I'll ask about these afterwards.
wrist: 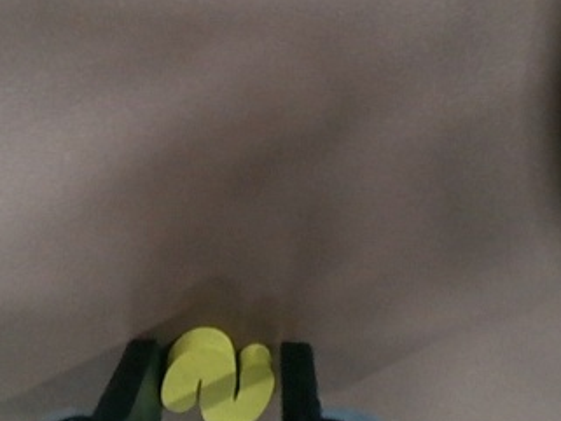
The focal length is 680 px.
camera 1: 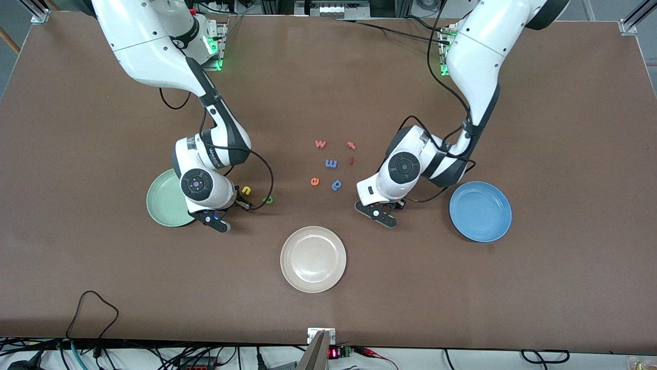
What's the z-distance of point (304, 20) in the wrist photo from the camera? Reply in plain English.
That's 137 mm.

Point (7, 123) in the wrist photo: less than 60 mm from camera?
no

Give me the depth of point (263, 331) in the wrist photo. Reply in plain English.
It's about 162 mm away.

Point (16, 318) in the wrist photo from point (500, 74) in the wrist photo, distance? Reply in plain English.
Looks like 120 mm.

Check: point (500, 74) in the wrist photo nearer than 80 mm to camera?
no

